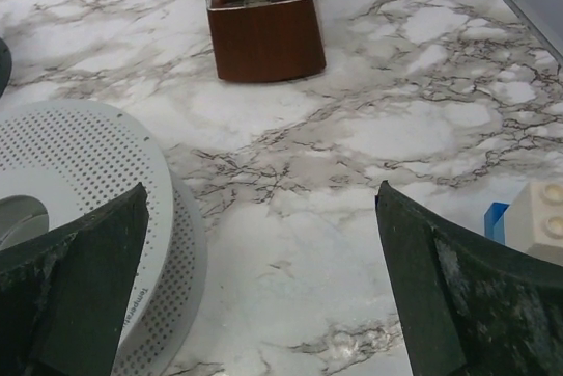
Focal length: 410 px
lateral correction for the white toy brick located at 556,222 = right
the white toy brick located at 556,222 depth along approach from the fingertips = 0.7 cm
